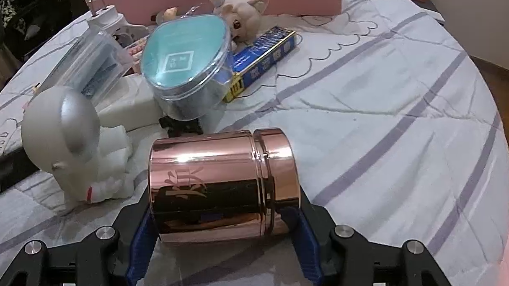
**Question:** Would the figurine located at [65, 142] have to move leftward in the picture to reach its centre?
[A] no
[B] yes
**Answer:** [A]

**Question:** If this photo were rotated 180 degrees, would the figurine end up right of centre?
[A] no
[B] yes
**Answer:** [B]

